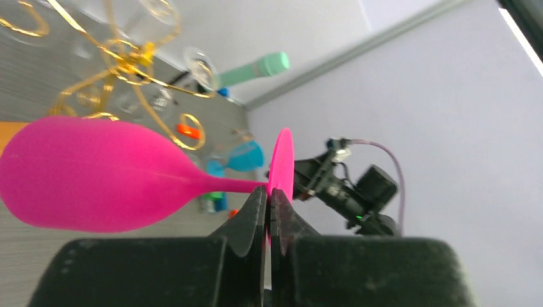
(1) Give me the range from the camera to pixel column 265, row 116. I need it in m. Tell me briefly.
Solution: Somewhere near 1.185 m.
(2) Give me the range from the camera to pixel column 314, row 109. I need it in m. Tell me briefly.
Solution: Somewhere near 1.066 m.
(3) Give me the range from the camera to pixel column 221, row 220. I need it in m. Tell me briefly.
Solution: Somewhere near 0.831 m.
(4) Give me the range from the camera to pixel column 170, row 109. I need it in m. Tell me briefly.
Solution: Somewhere near 0.808 m.
(5) Give me the range from the camera to pixel column 532, row 185. I need it in m. Tell me briefly.
Solution: Somewhere near 0.692 m.
(6) Give me the range from the camera to pixel column 390, row 171. I need it in m. Tell me briefly.
Solution: Somewhere near 0.873 m.
